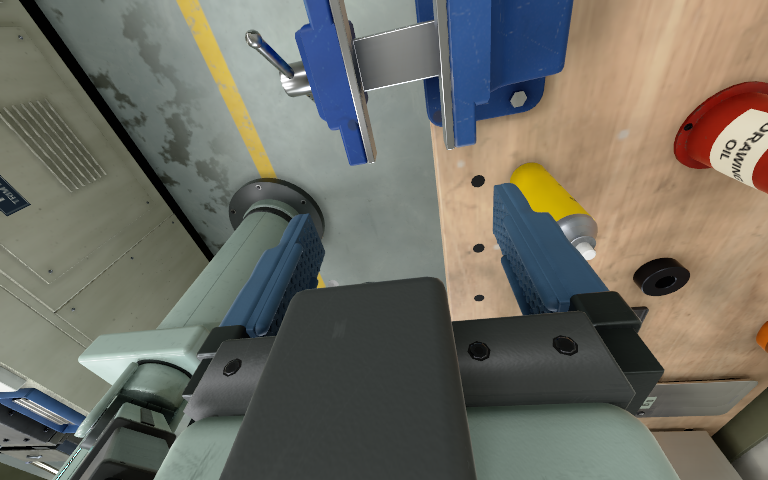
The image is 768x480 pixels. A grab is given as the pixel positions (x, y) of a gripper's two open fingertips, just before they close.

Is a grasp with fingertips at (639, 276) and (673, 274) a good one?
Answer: No

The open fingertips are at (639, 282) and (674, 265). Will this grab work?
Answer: No

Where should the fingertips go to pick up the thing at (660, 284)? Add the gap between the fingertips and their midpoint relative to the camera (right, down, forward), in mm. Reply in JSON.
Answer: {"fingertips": [[629, 288], [686, 258]], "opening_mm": 87, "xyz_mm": [450, 56, 480]}

